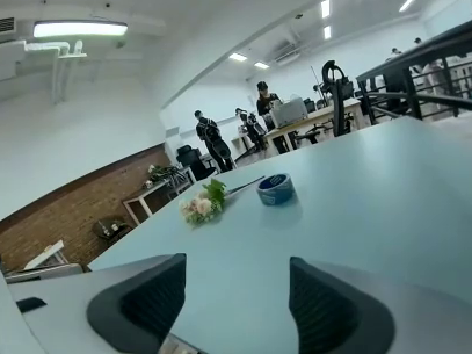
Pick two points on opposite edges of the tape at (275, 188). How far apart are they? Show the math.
Actual size ≈ 8.8 cm
Edges: (259, 198), (292, 181)
Size in the image = √((292 − 259)² + (198 − 181)²) = 37 px
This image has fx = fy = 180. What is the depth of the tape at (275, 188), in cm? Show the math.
Distance = focal length × actual size / size in the image = 180 × 8.8 / 37 = 42.8 cm
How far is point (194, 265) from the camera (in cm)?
31.8
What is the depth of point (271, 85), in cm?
600.4
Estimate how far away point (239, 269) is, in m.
0.261
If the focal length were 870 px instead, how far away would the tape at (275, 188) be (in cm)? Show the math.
Distance = focal length × actual size / size in the image = 870 × 8.8 / 37 = 206.9 cm
